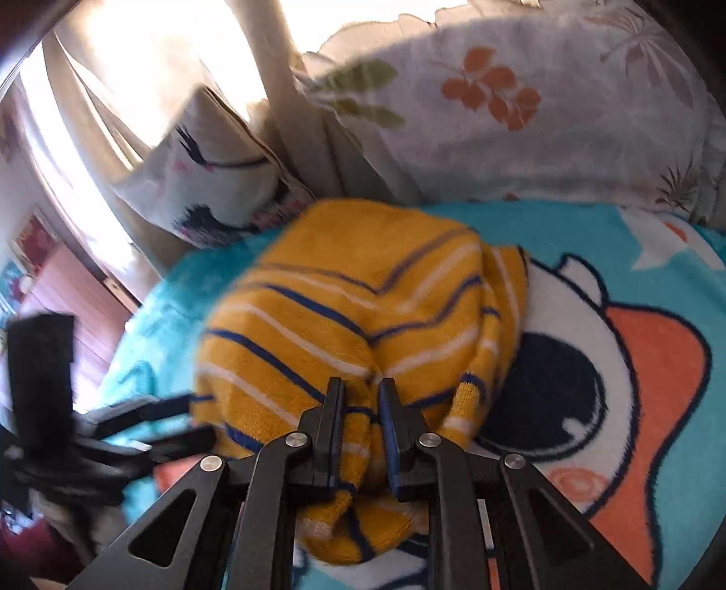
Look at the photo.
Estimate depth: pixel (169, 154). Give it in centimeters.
~27 centimeters.
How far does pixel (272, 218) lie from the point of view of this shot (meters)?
~0.40 meters.
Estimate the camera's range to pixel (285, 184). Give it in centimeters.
~36 centimeters.
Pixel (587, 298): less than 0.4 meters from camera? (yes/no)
Yes.
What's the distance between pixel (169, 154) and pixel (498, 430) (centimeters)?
~46 centimeters.
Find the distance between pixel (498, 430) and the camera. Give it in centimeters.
~14 centimeters.
